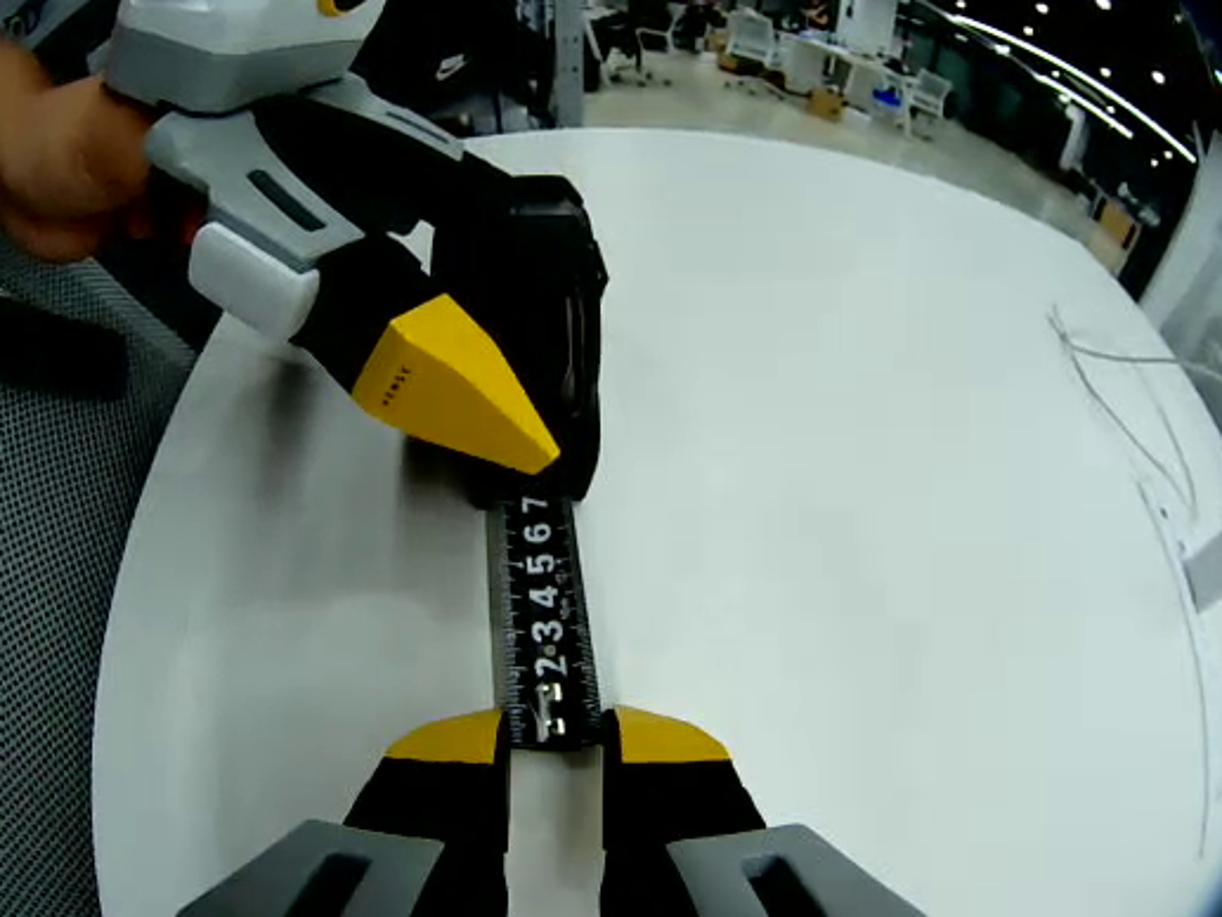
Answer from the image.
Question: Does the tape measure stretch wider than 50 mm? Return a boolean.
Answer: false

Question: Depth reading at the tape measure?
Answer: 115 mm

